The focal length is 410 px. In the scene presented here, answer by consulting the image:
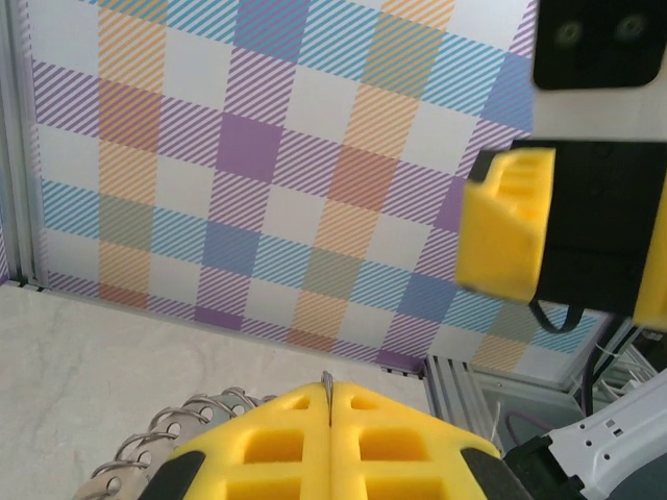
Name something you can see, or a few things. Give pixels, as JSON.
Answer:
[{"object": "keyring", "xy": [193, 409]}]

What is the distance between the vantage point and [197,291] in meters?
0.730

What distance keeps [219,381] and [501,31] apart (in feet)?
2.007

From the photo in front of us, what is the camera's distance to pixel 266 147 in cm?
60.4

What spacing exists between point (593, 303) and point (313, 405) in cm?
14.1

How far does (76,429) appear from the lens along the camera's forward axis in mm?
478

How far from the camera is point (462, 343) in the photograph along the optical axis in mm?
764

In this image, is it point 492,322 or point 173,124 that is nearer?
point 173,124

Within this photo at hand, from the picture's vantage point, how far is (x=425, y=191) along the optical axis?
0.627 meters

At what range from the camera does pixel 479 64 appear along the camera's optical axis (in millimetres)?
539

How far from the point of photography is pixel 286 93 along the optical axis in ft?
1.858

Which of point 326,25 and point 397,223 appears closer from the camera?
point 326,25

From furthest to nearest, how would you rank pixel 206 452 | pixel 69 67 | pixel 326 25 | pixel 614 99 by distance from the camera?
pixel 69 67
pixel 326 25
pixel 614 99
pixel 206 452

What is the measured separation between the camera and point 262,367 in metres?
0.641

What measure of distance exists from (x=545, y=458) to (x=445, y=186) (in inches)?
14.82

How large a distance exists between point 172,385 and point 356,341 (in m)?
0.340

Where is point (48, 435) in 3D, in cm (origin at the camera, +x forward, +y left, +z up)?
(46.4, 32.0, -21.2)

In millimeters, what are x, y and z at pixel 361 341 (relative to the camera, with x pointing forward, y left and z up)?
(770, -63, -169)
